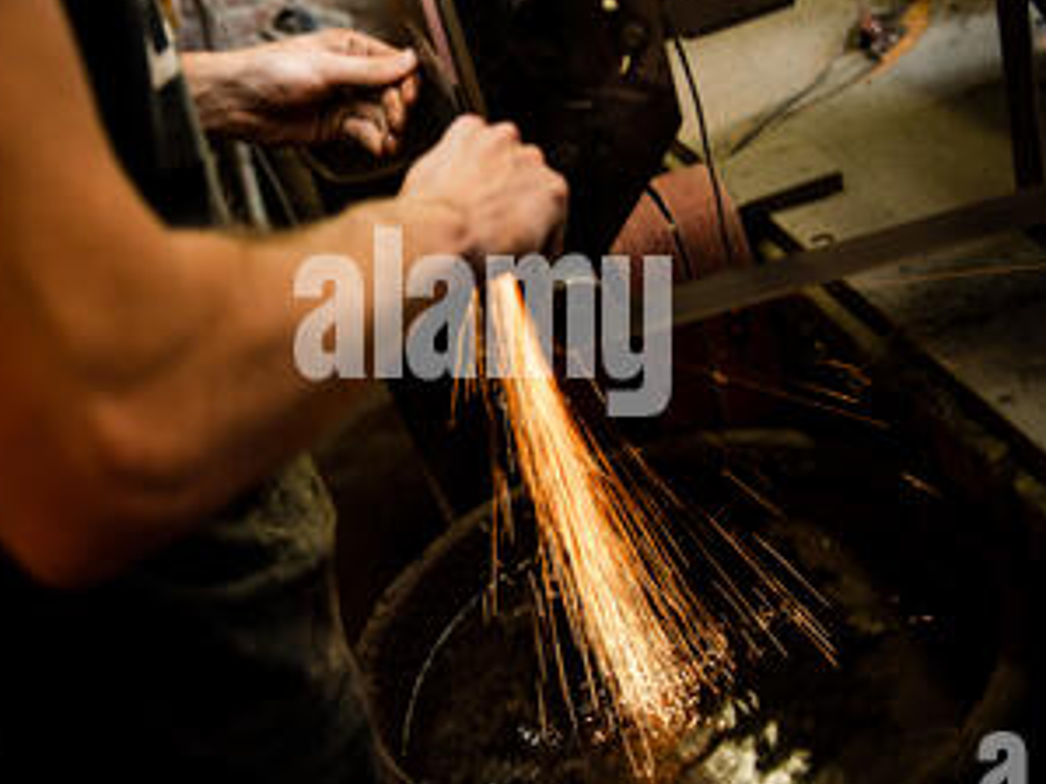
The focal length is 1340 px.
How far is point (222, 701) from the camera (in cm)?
60.9
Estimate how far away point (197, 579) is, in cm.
59.5
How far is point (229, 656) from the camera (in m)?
0.60
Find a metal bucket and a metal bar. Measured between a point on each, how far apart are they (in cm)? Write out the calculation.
Metal bucket: pixel (774, 705), depth ≈ 95.7 cm
Metal bar: pixel (949, 229), depth ≈ 87.3 cm
Offset in the image plane ≈ 34.4 cm
Depth offset = 95.7 - 87.3 = 8.4 cm
Straight-line distance = √(offset in the image plane² + depth offset²) = √(34.4² + 8.4²) = 35.4 cm
